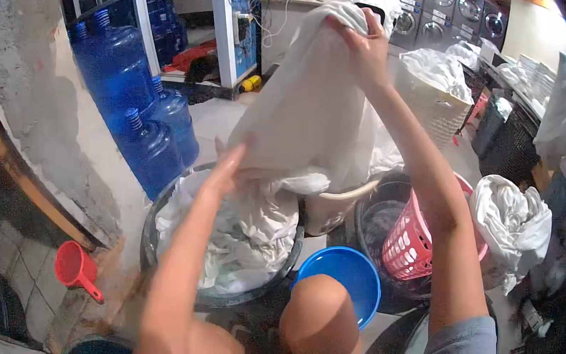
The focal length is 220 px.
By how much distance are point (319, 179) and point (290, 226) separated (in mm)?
212

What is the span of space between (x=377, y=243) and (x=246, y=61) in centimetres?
143.2

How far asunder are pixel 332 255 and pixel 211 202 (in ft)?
1.334

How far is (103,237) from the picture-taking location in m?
0.514

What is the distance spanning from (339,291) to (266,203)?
1.011ft

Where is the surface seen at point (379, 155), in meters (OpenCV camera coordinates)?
(0.254, -0.055, 0.538)

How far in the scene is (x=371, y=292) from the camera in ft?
1.893

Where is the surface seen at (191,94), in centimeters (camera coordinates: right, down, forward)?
(-67.7, -61.8, 146.9)

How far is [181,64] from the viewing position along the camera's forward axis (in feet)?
5.303

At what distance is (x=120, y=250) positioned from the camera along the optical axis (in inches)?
23.17

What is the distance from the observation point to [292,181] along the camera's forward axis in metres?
0.497

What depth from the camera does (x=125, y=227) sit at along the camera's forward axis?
0.604m

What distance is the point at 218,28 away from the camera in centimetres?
107.6

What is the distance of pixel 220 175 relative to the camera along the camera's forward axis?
1.219 ft

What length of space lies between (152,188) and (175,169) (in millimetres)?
126

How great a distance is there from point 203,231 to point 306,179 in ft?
0.835

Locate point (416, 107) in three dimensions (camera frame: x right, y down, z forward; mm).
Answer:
(538, -267, 723)

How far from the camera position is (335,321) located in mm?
295
